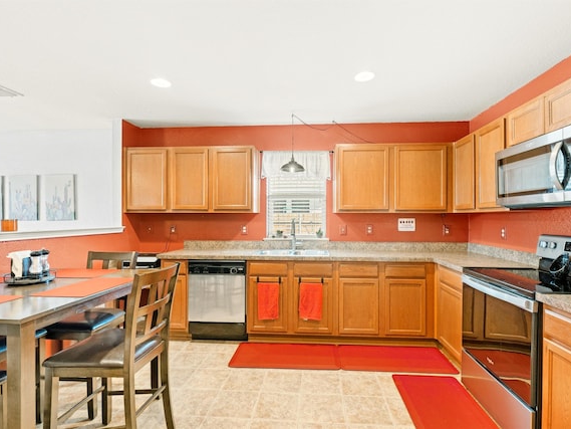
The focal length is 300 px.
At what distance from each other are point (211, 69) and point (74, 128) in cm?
299

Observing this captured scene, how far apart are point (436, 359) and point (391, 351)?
403mm

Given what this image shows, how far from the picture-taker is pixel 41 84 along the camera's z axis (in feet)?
9.37

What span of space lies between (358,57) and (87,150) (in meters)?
4.07

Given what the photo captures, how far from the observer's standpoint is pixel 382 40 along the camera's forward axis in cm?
200

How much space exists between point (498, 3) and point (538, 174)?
1.06 meters

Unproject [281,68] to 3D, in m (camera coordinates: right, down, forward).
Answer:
(-0.03, -1.18, 2.43)

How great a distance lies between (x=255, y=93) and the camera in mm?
2925

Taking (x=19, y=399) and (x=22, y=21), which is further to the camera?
(x=22, y=21)

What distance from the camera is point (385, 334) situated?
121 inches

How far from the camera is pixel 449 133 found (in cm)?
368

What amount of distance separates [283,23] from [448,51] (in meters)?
1.21

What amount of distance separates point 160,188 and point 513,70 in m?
3.71

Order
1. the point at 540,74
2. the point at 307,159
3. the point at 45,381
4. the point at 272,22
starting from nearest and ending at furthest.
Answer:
1. the point at 45,381
2. the point at 272,22
3. the point at 540,74
4. the point at 307,159

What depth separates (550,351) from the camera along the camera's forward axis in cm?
148

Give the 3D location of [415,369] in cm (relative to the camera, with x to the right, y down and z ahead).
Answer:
(117, 138, 264)

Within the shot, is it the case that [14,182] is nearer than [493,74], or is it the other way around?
[493,74]

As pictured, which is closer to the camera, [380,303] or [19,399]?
[19,399]

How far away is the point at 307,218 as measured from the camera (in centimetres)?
390

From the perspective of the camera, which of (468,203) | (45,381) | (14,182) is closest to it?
(45,381)

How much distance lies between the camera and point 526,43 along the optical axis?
199 centimetres

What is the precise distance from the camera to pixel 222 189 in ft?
11.9

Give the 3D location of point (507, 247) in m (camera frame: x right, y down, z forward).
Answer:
(2.20, 0.33, 2.89)
